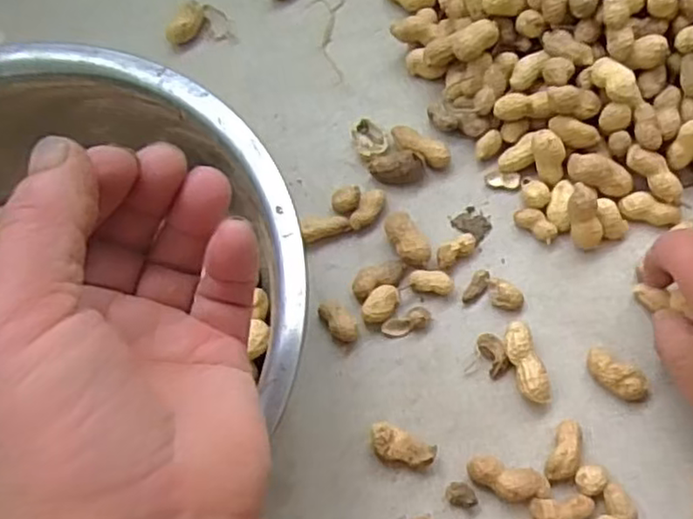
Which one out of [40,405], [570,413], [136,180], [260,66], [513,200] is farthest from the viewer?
[260,66]

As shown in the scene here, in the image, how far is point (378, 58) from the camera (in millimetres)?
426

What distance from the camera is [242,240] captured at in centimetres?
19.8

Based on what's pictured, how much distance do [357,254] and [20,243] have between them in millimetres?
238

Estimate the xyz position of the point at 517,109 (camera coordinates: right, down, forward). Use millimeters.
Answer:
(96, -85, 376)

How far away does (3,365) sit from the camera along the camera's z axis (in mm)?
139

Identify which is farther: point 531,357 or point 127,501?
point 531,357

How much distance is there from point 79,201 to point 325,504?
21.2cm

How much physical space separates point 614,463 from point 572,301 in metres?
0.085

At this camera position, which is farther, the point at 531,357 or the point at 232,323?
the point at 531,357

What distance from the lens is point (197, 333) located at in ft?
0.658

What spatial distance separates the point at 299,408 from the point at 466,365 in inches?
3.50

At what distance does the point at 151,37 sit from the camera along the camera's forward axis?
1.436 ft

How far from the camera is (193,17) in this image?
1.426 ft

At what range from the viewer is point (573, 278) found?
35.8 centimetres

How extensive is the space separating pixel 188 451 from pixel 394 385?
0.677ft

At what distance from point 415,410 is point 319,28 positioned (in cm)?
25.4

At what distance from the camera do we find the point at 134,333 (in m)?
0.195

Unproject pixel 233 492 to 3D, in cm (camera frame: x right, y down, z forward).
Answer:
(-2.6, 5.3, 15.1)

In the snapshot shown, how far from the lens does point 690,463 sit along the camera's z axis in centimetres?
31.8

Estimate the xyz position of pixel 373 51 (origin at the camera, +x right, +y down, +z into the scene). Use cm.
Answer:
(1.7, -13.2, 42.8)

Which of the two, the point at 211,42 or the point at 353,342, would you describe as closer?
the point at 353,342

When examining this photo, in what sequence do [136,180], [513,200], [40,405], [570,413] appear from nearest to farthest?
1. [40,405]
2. [136,180]
3. [570,413]
4. [513,200]
